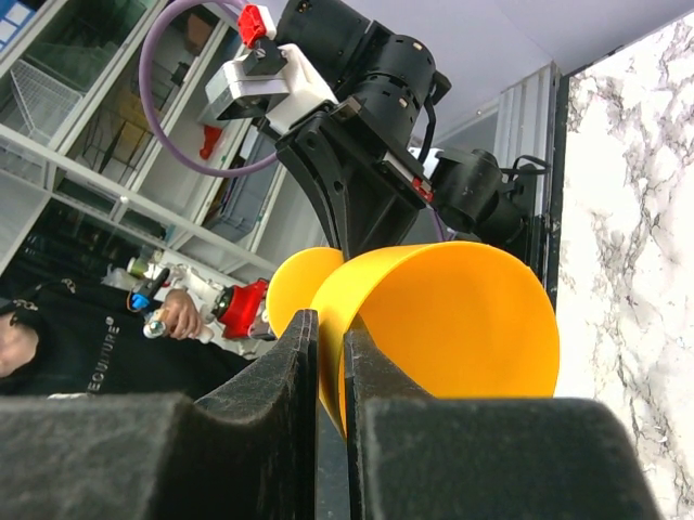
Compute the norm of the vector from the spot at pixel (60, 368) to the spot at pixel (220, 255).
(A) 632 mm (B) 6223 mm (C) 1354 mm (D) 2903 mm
(C)
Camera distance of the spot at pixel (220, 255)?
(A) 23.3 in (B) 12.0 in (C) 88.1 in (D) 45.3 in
(C)
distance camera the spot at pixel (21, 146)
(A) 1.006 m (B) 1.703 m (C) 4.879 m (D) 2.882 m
(B)
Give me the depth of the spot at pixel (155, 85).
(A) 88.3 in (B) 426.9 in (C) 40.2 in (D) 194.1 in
(A)
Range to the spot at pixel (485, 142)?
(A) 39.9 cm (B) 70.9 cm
(B)
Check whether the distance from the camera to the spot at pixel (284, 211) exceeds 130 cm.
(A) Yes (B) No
(A)
